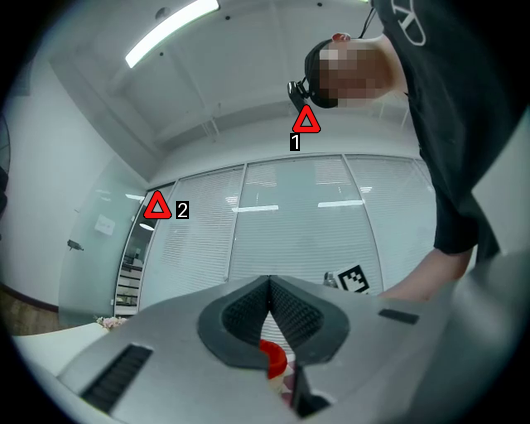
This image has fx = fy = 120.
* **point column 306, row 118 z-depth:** 1.7 meters.
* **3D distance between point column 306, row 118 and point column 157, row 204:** 2.7 meters.
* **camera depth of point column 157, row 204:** 1.6 meters.
